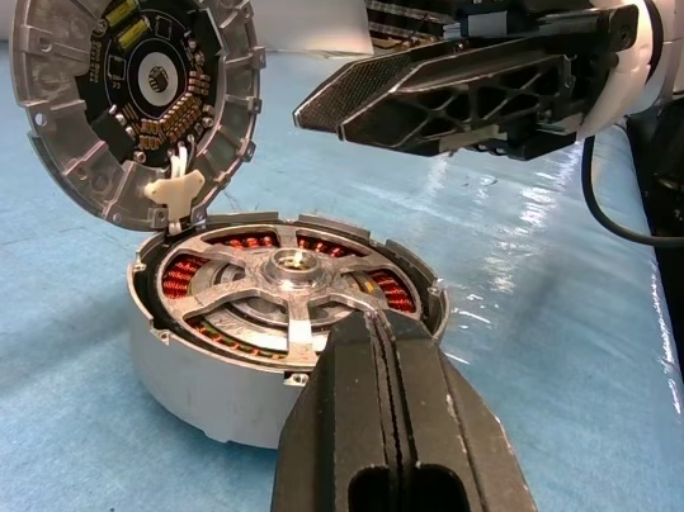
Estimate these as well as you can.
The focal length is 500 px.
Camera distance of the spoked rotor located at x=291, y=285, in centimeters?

14.5cm

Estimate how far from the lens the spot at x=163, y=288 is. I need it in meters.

0.135m

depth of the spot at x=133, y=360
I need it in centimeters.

12.9cm

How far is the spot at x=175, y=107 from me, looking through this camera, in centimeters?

15.8cm

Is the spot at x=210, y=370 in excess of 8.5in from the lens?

No

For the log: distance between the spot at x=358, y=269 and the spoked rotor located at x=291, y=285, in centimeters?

2.9cm

